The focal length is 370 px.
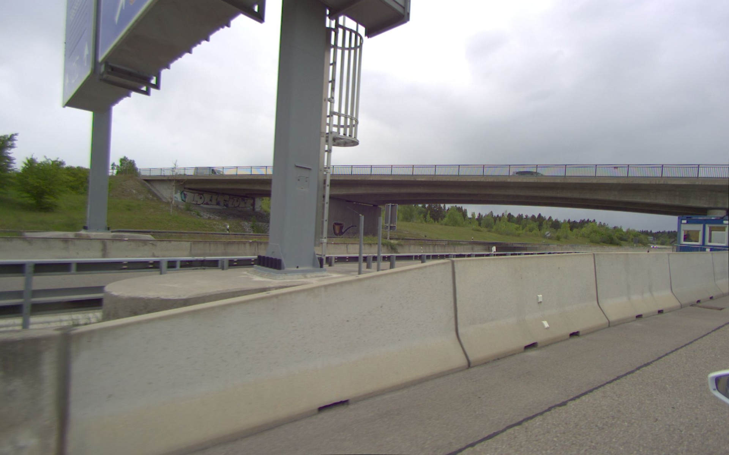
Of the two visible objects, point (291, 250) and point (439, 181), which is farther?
point (439, 181)

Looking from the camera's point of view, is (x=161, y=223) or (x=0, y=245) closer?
(x=0, y=245)

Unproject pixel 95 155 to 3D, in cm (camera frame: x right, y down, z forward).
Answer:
(-1172, -310, 1613)

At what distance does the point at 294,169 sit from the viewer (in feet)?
18.8

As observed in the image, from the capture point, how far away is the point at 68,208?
41.1 m

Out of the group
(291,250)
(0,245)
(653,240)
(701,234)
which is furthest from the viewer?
(653,240)

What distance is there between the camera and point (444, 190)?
41.9 meters

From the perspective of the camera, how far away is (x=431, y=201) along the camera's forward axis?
173 ft

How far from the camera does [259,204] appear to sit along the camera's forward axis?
220 feet

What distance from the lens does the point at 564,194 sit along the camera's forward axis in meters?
37.4

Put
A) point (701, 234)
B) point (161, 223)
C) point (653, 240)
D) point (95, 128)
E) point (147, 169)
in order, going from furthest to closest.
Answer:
1. point (147, 169)
2. point (653, 240)
3. point (161, 223)
4. point (701, 234)
5. point (95, 128)

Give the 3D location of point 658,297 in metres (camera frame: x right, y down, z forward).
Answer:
(6.06, 1.34, 7.78)

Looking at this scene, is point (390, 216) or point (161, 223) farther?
point (161, 223)

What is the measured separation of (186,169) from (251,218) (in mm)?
11790

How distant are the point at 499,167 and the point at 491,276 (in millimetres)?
35947

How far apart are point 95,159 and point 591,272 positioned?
18.7 meters

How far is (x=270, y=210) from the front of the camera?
5836 millimetres

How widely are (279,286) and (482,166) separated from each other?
3666 centimetres

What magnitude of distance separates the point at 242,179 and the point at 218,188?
38.4 ft

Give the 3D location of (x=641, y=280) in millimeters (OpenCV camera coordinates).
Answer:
(5436, 948, 7417)

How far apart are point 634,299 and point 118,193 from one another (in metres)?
60.3

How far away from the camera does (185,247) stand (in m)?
18.2

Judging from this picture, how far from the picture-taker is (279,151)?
572 centimetres
